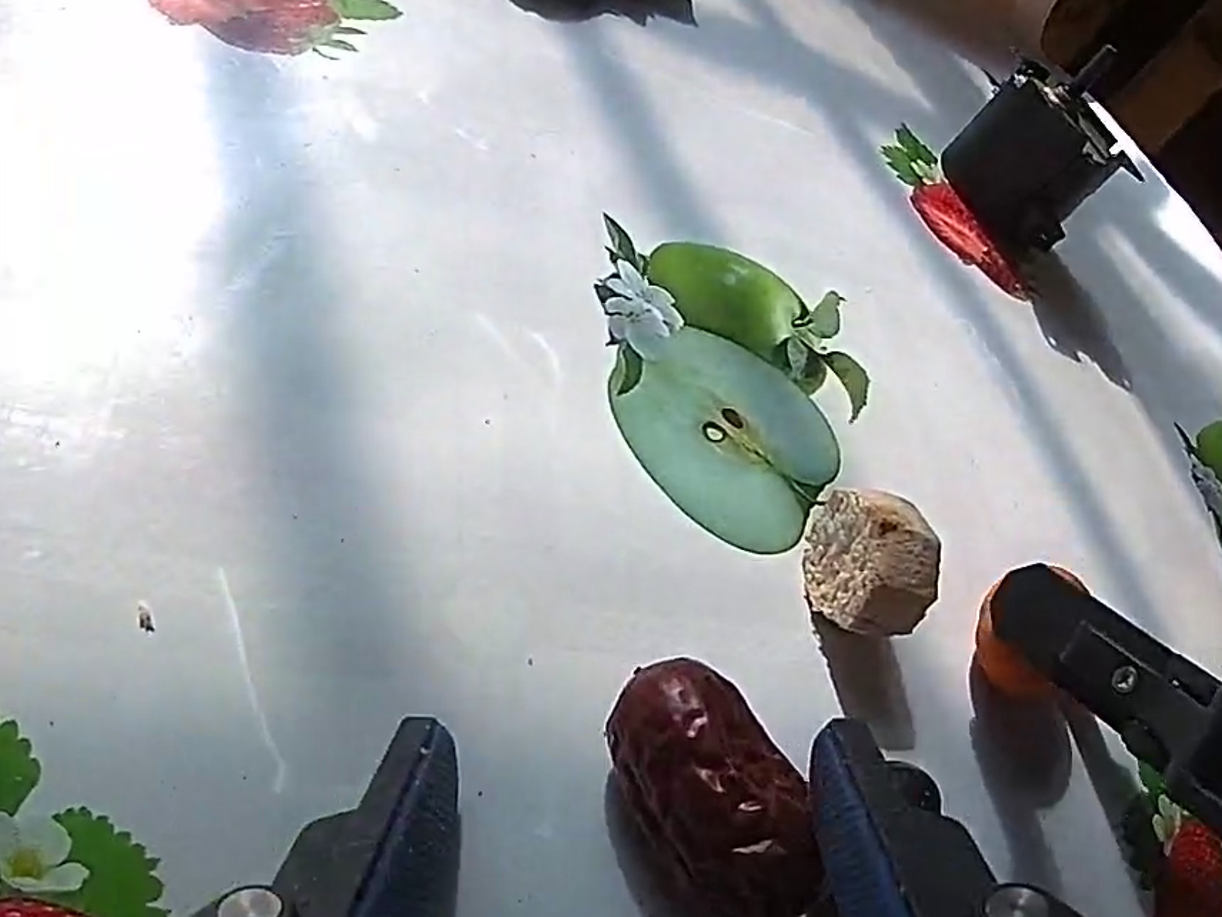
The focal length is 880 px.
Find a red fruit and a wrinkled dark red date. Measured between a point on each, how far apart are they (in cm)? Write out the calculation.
Red fruit: at (942, 213), depth: about 30.3 cm
Wrinkled dark red date: at (713, 793), depth: about 11.7 cm
Offset across the image: about 18.3 cm
Depth offset = 30.3 - 11.7 = 18.6 cm
Total distance = sqrt(offset across the image^2 + depth offset^2) = sqrt(18.3^2 + 18.6^2) = 26.1 cm
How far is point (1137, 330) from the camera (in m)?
0.34
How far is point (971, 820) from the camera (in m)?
0.17
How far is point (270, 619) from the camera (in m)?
0.12
